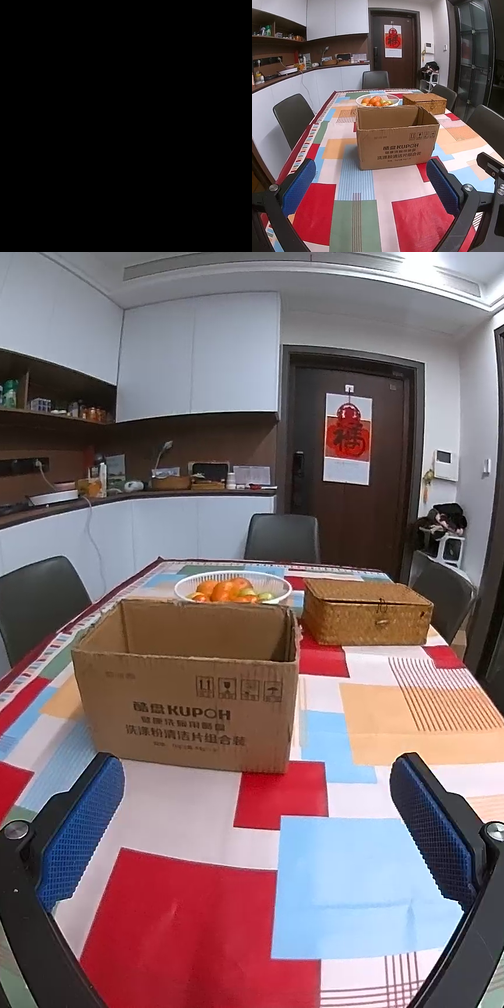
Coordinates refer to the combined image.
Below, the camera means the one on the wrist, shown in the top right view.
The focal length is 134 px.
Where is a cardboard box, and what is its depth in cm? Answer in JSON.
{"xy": [397, 138], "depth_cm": 34.7}
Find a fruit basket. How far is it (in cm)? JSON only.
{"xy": [377, 102], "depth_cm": 72.6}
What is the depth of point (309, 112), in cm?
105.2
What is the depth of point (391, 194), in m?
0.32
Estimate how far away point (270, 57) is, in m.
1.25
